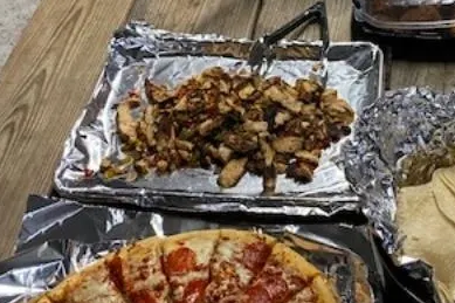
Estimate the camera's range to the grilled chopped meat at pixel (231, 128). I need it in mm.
About 1597 millimeters from the camera.

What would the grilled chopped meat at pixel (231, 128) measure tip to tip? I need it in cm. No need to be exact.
I'd say 30 centimeters.

